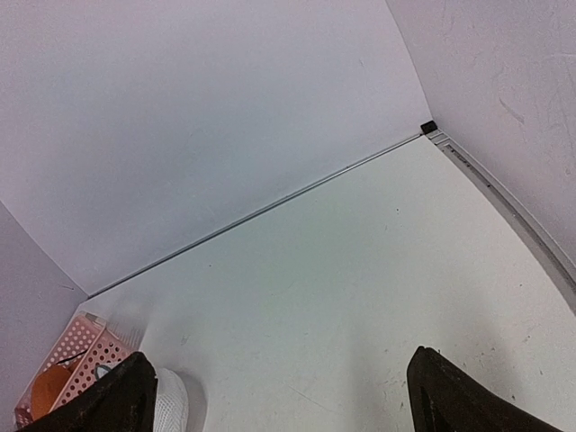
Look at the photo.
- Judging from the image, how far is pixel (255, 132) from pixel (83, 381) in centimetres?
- 55.4 centimetres
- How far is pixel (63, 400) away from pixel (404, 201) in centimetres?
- 60.8 centimetres
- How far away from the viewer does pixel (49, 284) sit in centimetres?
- 79.5 centimetres
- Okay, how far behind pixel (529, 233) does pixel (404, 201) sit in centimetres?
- 16.0 centimetres
